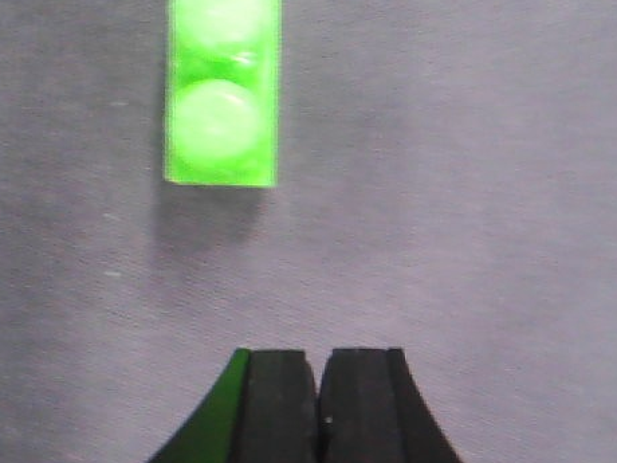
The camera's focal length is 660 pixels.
If I'm looking through this camera, how far away is the green two-stud block at [223, 75] (inches)?
7.5

What distance separates the surface at [403, 125] from the camera (inches)?
8.8

Do you think the surface at [281, 226] or the surface at [211, 47] is closer to the camera?
surface at [211, 47]

